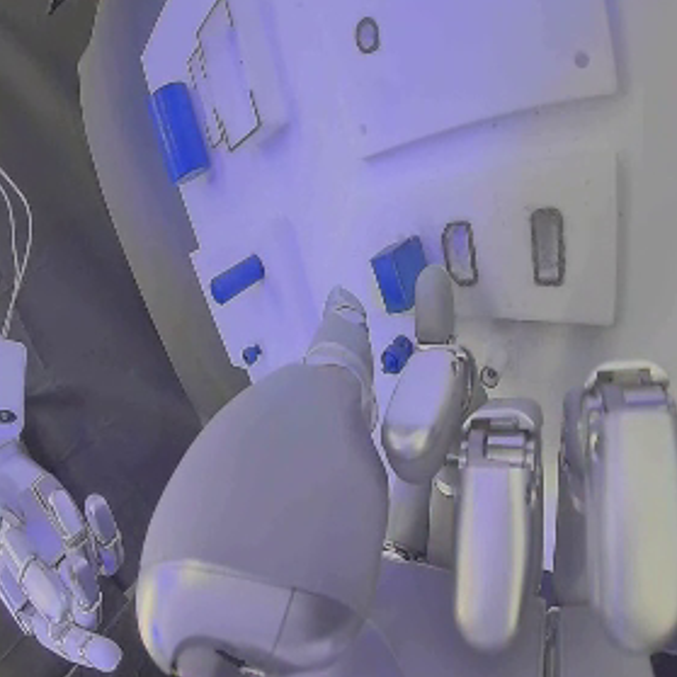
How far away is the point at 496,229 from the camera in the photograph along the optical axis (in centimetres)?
11.8

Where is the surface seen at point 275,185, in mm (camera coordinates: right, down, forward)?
(-41, -79, 202)

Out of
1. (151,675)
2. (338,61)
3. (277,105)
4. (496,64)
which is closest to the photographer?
(496,64)

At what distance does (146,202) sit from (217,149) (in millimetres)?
239

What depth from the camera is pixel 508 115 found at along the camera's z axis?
0.101m

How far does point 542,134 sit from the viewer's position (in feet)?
0.316

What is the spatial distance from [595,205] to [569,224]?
1.2 centimetres

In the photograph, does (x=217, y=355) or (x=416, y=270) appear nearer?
(x=416, y=270)

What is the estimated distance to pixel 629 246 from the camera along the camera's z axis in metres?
0.088

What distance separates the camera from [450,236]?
133mm

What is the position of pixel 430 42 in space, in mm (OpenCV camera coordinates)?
(32, -91, 103)

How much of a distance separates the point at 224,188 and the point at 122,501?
4.140 feet

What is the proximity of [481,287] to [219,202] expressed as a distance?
213 mm

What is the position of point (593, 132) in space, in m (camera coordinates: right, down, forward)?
(0.085, -0.060, 0.084)

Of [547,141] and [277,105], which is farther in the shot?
[277,105]

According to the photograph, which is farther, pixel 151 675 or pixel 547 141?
pixel 151 675

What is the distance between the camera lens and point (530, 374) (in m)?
0.139

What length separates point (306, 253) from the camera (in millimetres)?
207

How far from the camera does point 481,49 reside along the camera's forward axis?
3.66 inches

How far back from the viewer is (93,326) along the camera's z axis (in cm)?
93.0

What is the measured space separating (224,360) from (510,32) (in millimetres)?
409

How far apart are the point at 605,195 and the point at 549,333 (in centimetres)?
5.6

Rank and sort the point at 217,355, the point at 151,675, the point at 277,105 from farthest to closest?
the point at 151,675 > the point at 217,355 > the point at 277,105
